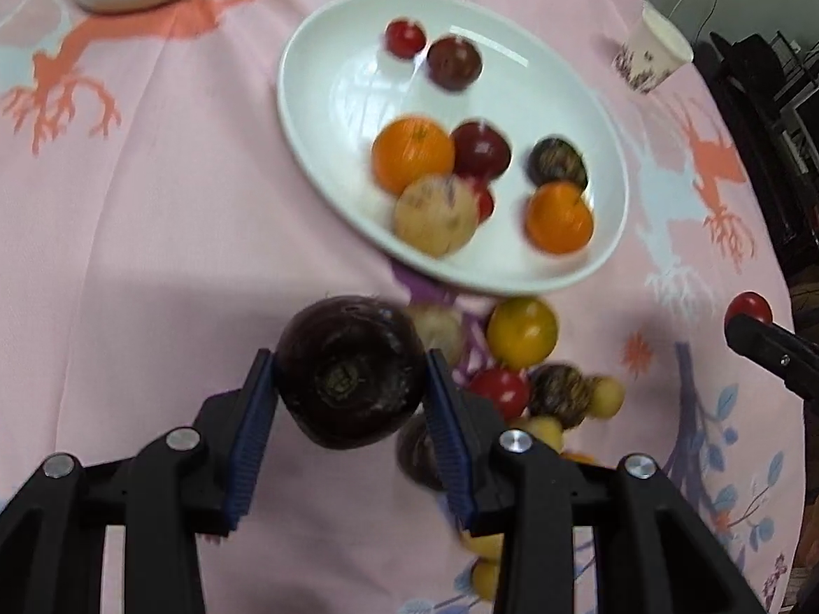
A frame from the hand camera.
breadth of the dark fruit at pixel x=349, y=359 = 39 mm
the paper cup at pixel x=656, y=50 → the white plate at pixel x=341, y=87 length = 323 mm
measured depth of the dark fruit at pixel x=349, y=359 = 106 mm
